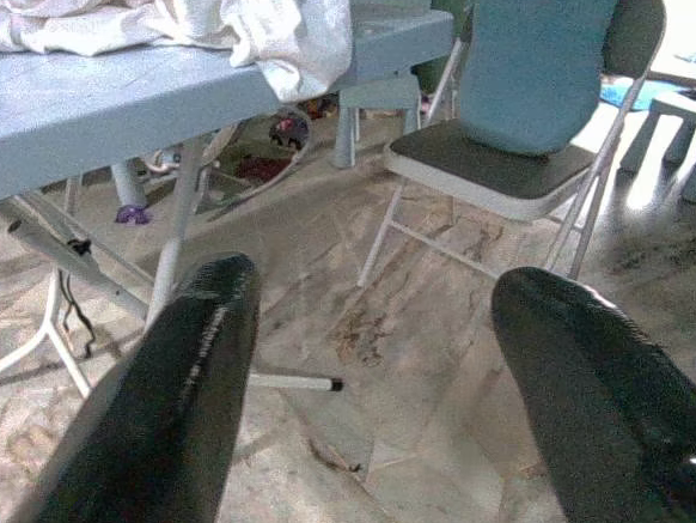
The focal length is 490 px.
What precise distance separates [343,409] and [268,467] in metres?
0.186

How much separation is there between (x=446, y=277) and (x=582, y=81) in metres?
0.593

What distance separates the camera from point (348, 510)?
2.798 feet

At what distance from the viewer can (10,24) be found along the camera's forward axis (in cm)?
43.4

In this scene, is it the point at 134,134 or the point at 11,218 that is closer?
the point at 134,134

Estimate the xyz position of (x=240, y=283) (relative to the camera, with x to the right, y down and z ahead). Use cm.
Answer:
(-1.8, 0.4, 8.4)

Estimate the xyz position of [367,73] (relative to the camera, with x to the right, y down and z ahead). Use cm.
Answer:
(2.1, -19.4, 49.9)

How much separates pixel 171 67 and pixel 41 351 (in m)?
0.975

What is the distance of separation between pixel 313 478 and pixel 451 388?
0.346 m

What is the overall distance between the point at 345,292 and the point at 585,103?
70.2cm

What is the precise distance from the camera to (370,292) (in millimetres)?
1281

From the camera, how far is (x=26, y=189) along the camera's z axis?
0.340 m

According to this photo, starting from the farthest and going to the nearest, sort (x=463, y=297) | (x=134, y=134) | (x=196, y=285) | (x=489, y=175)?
(x=463, y=297)
(x=489, y=175)
(x=134, y=134)
(x=196, y=285)

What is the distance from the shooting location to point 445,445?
3.100 feet

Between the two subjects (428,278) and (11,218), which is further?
(428,278)

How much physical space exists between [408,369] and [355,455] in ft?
0.774

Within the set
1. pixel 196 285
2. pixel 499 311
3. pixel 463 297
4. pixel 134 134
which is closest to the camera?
pixel 196 285

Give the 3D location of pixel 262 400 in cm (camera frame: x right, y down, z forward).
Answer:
(-17.8, 29.0, 101.7)

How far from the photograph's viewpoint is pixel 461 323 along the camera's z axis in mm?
1198

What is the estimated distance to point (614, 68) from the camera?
0.938 metres

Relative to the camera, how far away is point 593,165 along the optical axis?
0.971m

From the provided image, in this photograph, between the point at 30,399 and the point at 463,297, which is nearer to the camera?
the point at 30,399

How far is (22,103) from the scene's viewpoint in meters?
0.366
